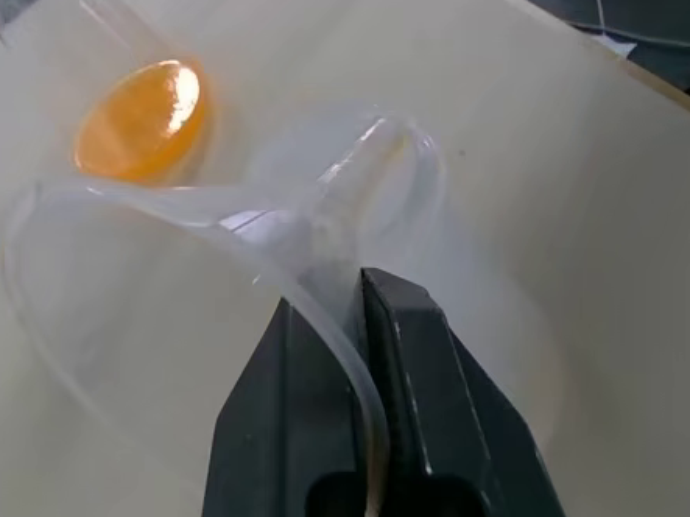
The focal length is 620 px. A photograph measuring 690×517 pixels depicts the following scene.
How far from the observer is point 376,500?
0.067 metres

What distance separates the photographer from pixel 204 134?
385 mm

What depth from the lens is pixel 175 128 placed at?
1.207 ft

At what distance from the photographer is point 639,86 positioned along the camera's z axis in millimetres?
308

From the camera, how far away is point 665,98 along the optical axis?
29.9cm

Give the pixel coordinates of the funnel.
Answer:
(165,296)

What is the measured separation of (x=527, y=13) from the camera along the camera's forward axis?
36.1 cm

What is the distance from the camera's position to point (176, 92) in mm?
384

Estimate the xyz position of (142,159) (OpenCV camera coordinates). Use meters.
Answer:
(-0.123, -0.060, 0.365)

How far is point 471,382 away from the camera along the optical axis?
67 mm
